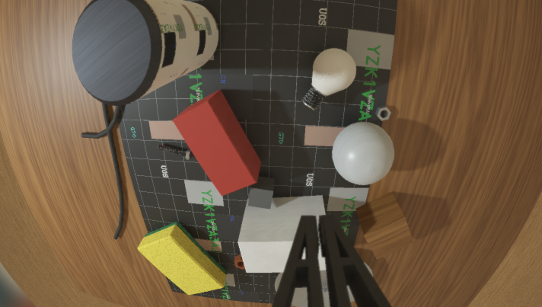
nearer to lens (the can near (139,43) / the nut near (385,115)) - The can.
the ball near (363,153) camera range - 207 mm.
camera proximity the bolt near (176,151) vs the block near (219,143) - The block.
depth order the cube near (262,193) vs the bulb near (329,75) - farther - The cube.
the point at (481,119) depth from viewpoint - 237 mm.
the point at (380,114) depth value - 246 mm.
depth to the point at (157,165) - 292 mm.
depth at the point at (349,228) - 315 mm.
